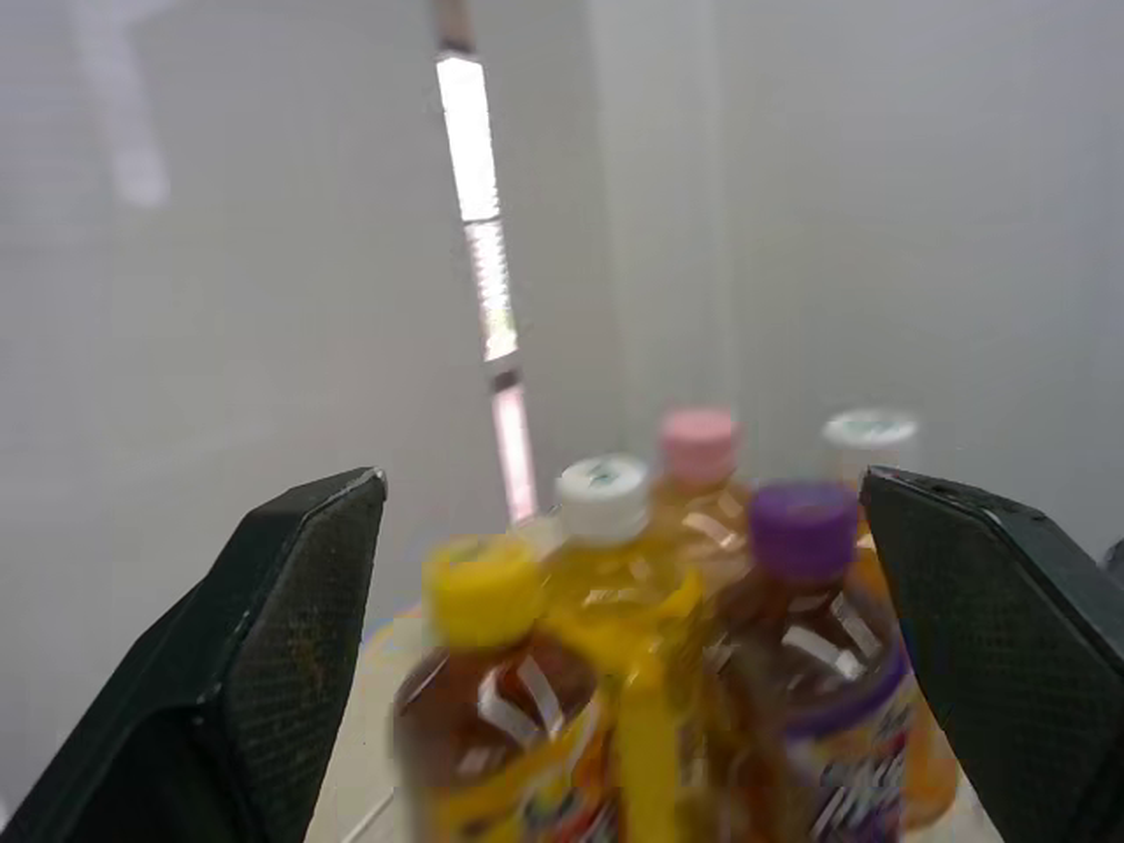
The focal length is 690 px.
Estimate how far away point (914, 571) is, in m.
0.09
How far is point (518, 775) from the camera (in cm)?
16.7
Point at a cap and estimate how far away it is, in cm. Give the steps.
Pixel: (482, 578)
Edge pixels: (427, 591), (541, 591)
Apparent size = 541 − 427 = 114 px
Real size ≈ 2.9 cm
Distance from the camera = focal length × real size ÷ apparent size = 690 × 2.9 ÷ 114 = 17.6 cm
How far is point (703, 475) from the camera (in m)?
0.26
